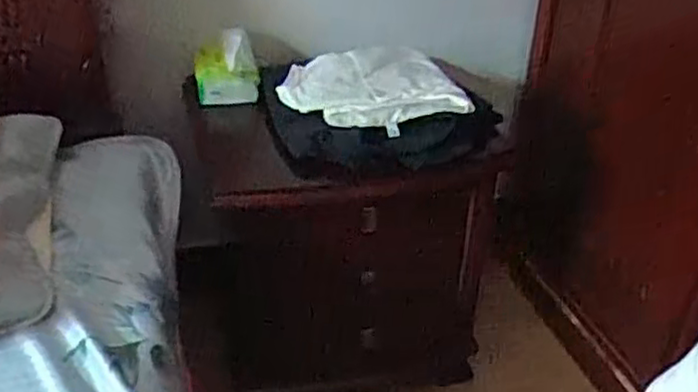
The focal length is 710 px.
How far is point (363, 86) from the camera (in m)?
1.13
